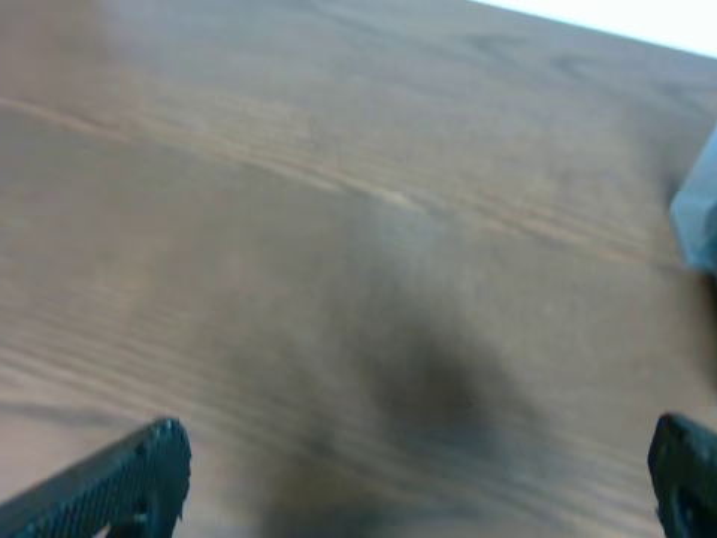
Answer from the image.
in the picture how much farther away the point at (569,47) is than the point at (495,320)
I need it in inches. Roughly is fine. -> Roughly 8 in
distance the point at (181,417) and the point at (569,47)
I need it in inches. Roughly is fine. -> Roughly 20 in
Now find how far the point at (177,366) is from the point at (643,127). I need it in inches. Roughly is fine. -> Roughly 17 in
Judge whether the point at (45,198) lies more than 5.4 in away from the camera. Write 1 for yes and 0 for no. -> 1
